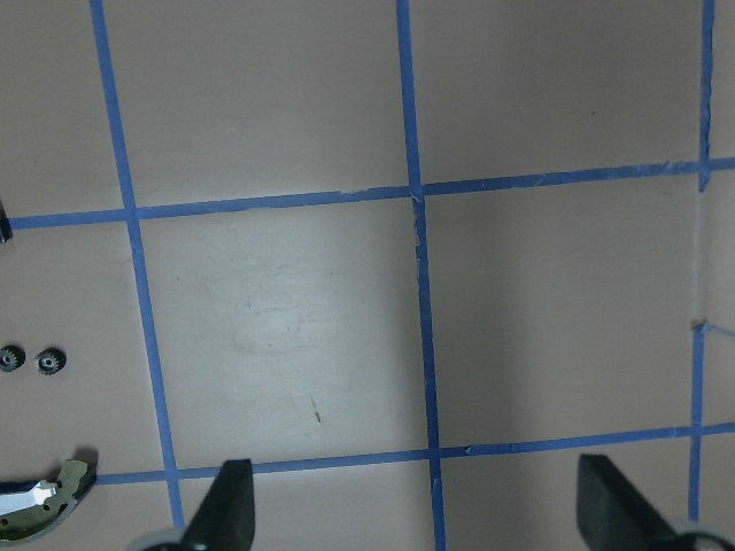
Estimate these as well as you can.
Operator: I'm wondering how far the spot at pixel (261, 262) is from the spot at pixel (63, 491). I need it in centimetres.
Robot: 26.9
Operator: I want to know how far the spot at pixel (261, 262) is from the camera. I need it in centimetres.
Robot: 45.5
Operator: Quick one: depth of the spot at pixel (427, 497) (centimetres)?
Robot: 49.6
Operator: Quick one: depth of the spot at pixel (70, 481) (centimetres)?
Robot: 46.8
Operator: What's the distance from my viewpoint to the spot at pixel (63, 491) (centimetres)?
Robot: 46.7
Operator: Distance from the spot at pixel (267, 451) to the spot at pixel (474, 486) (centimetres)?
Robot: 19.4
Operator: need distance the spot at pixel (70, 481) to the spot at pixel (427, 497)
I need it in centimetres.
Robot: 32.0
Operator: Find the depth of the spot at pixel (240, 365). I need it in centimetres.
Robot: 47.0
